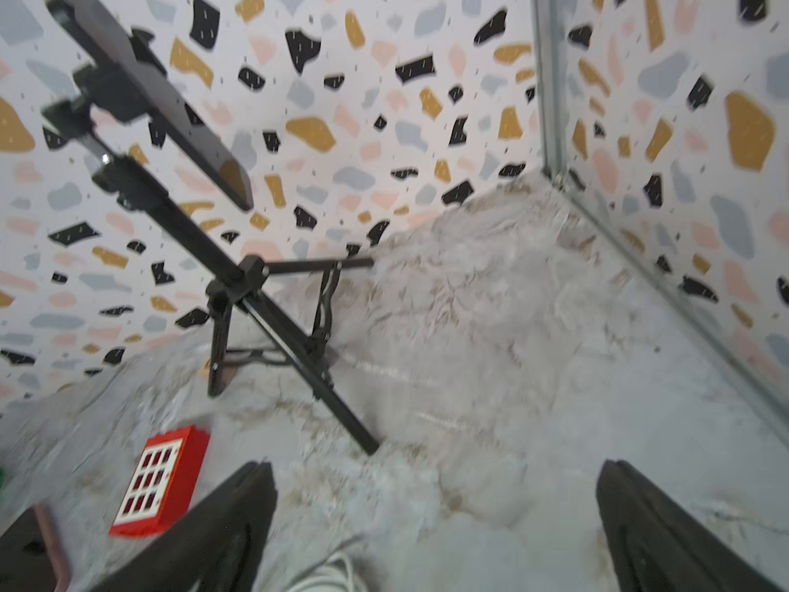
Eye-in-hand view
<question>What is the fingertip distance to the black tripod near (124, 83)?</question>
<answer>Around 28.1 centimeters, I'd say.</answer>
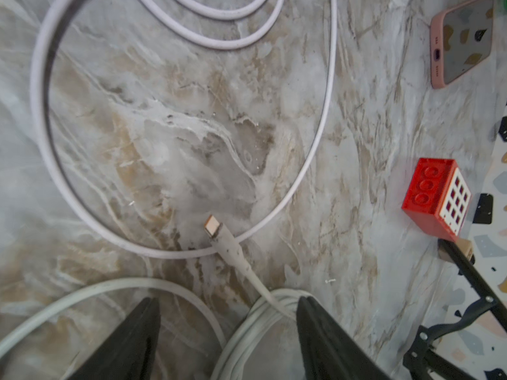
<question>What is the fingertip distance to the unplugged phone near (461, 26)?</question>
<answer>Around 37.8 centimeters, I'd say.</answer>
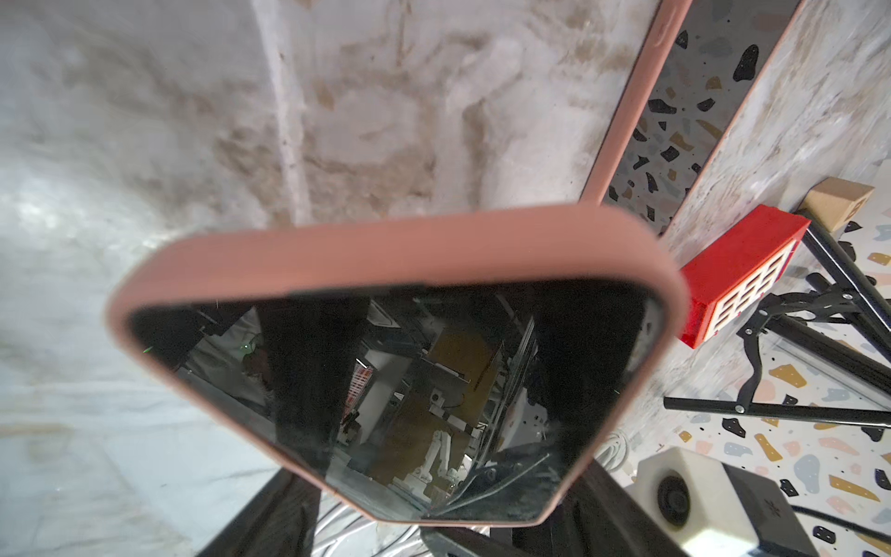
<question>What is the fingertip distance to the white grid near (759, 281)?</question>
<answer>Around 29.4 centimeters, I'd say.</answer>
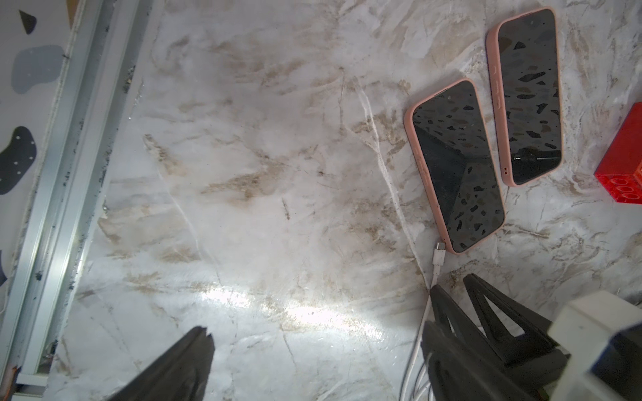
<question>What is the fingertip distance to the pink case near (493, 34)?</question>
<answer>Around 27.8 centimeters, I'd say.</answer>
